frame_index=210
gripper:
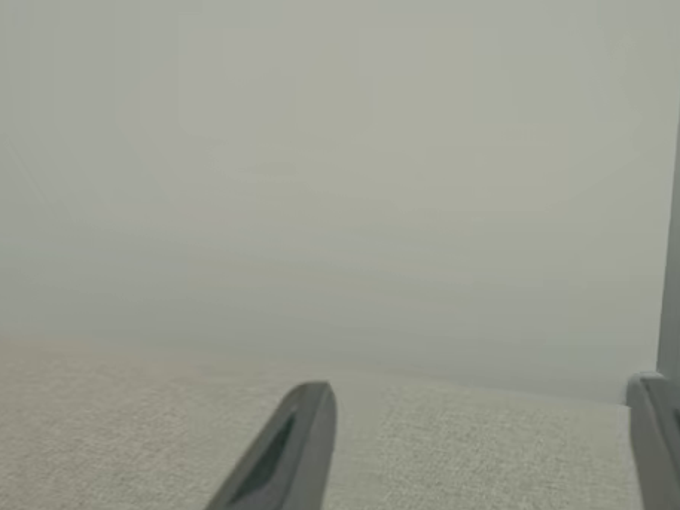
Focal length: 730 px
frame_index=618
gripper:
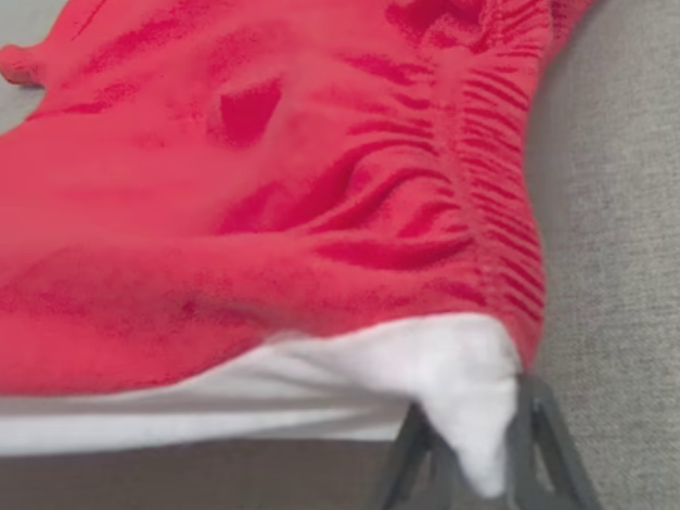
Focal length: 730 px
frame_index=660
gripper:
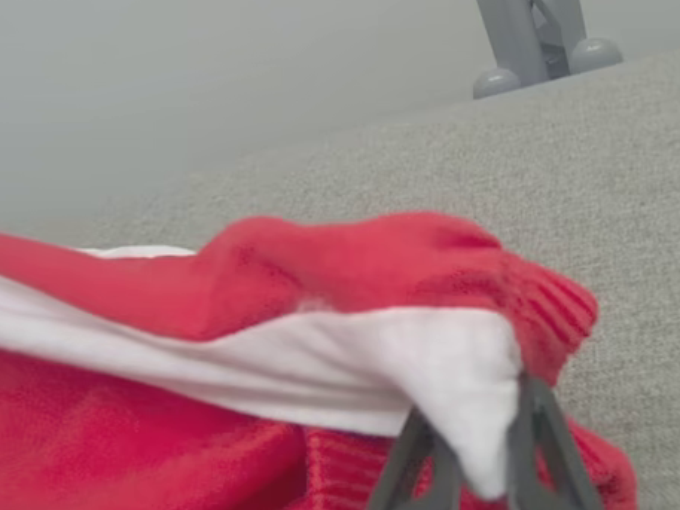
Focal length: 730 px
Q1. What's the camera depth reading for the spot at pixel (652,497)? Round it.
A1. 5 inches

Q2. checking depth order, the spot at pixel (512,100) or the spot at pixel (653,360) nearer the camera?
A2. the spot at pixel (653,360)

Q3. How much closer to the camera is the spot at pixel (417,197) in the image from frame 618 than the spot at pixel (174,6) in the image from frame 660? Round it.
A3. 17 inches

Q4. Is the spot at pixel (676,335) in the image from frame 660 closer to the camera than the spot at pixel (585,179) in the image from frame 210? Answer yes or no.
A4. yes

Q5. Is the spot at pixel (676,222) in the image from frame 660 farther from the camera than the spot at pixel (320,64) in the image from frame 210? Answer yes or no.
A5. no

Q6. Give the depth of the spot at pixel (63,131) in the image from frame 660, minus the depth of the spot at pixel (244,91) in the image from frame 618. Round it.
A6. 18 inches

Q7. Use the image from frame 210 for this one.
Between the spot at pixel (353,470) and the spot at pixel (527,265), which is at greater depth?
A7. the spot at pixel (527,265)

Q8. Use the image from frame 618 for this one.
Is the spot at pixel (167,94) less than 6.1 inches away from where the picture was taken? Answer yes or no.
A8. no

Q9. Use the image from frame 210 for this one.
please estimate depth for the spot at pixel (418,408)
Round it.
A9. 16 inches

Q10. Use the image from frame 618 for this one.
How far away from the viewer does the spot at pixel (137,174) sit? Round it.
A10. 9 inches

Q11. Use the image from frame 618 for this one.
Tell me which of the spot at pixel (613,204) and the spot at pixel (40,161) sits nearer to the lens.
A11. the spot at pixel (613,204)

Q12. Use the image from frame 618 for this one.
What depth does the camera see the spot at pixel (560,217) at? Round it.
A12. 7 inches

